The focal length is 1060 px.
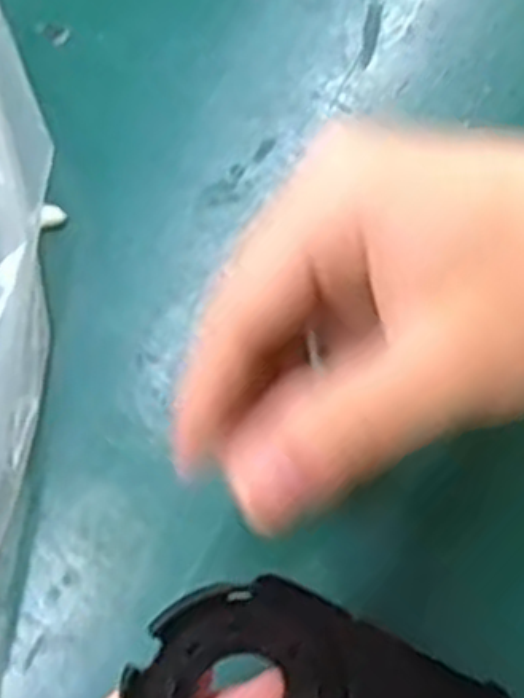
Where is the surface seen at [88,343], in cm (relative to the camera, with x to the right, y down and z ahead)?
(-5.4, -0.1, 33.5)

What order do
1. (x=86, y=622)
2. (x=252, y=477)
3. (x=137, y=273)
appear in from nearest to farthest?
1. (x=252, y=477)
2. (x=86, y=622)
3. (x=137, y=273)

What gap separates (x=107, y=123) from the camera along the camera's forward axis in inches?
14.23

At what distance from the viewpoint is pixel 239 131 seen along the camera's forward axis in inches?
14.09

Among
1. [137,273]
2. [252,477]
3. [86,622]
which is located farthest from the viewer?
[137,273]

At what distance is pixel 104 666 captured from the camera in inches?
11.68

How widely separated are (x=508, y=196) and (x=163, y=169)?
149 millimetres

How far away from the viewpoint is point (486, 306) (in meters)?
0.234

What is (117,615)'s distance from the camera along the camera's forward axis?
11.92 inches

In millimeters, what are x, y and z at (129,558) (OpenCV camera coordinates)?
(-39, 62, 310)

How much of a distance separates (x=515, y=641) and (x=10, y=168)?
20.8 cm

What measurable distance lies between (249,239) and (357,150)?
32mm

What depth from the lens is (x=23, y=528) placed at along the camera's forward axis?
0.315m

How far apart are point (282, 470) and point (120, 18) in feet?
0.691

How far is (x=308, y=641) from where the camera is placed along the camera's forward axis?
240 millimetres

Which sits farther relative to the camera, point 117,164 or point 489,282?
point 117,164

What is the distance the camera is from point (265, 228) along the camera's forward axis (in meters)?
0.244

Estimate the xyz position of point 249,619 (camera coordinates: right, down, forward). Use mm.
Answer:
(-3, 61, 237)

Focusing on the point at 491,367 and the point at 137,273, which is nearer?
the point at 491,367

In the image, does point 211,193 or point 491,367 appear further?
point 211,193

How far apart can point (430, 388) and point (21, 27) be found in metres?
0.221

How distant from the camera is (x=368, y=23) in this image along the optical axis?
1.217 ft

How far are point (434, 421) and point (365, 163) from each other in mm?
61
